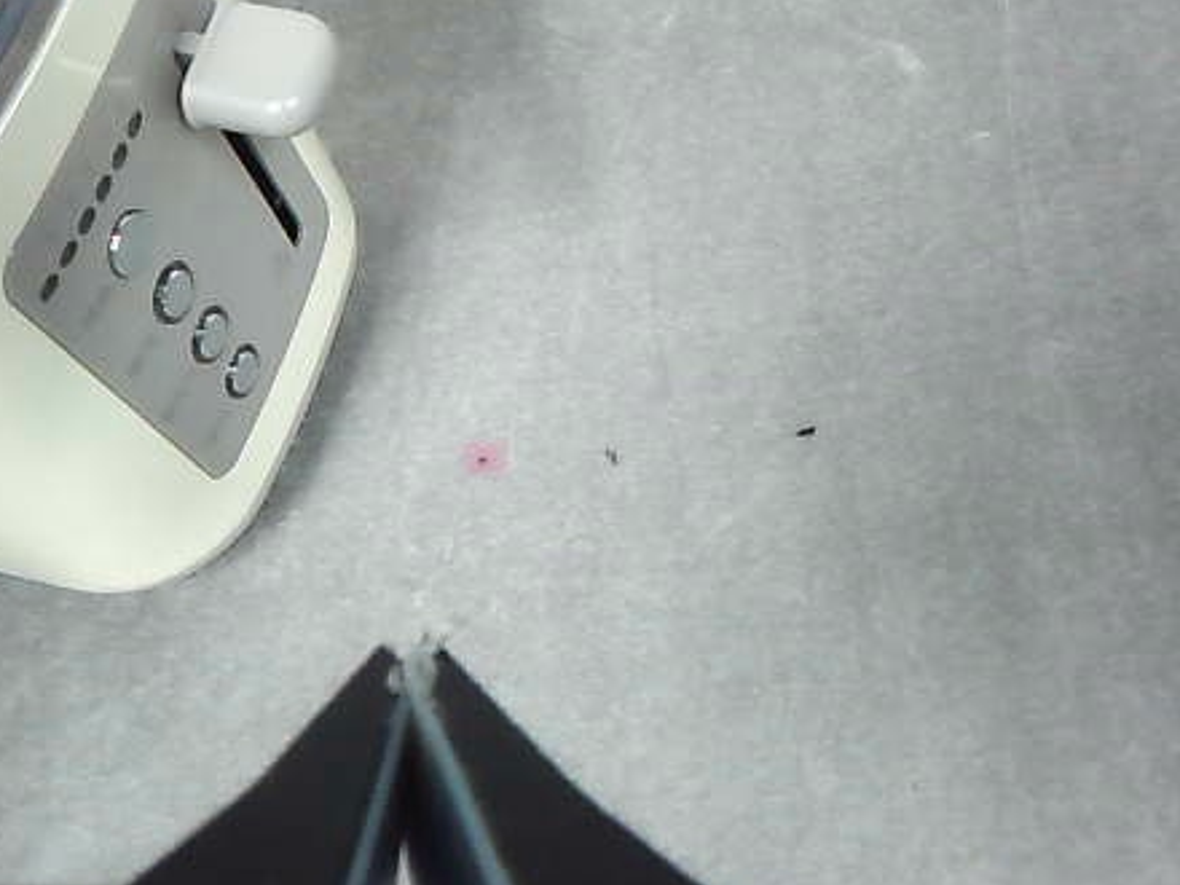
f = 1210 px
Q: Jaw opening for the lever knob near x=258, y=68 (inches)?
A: Roughly 1.1 inches
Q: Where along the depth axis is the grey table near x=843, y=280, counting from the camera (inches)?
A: Roughly 13.5 inches
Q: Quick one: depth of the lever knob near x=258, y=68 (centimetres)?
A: Roughly 24.2 centimetres
